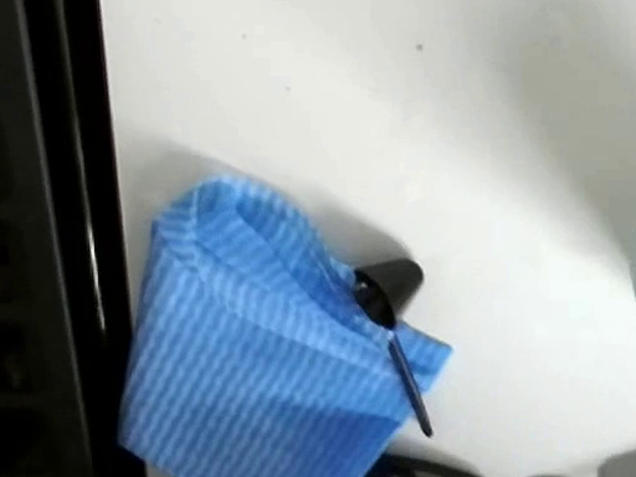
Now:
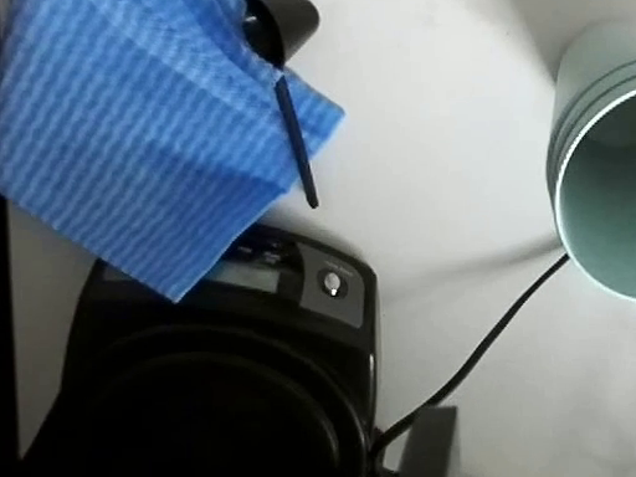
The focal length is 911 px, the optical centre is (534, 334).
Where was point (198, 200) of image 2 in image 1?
[320, 444]
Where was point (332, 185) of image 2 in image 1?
[444, 410]
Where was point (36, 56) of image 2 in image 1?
[167, 339]
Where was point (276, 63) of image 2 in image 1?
[387, 325]
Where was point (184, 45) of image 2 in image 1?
[300, 317]
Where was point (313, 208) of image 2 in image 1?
[428, 435]
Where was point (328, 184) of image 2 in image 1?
[441, 411]
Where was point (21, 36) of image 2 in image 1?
[153, 325]
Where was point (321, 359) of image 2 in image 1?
out of view
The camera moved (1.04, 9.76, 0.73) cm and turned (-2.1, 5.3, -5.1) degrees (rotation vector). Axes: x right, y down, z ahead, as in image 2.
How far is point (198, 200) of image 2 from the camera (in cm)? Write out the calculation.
Same point in image 1: (320, 444)
Lens distortion: small
Corrected for the turn = (320, 444) rotated by (2.1, -5.3, 5.1) degrees = (222, 389)
Disparity in y = 389 - 200 = 189 px
Pixels from centre = 389 - 334 = 55 px
Depth = (focal length * move down - pixels from centre * move ahead) / disparity = (911 * 9.76 - 55 * 0.73) / 189 = (8891.36 - 40.15) / 189 = 8851.21 / 189 = 46.8 cm
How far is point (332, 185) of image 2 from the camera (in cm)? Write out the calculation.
Same point in image 1: (444, 410)
Lens distortion: small
Corrected for the turn = (444, 410) rotated by (2.1, -5.3, 5.1) degrees = (353, 365)
Disparity in y = 365 - 185 = 180 px
Pixels from centre = 365 - 334 = 31 px
Depth = (focal length * move down - pixels from centre * move ahead) / disparity = (911 * 9.76 - 31 * 0.73) / 180 = (8891.36 - 22.63) / 180 = 8868.73 / 180 = 49.3 cm
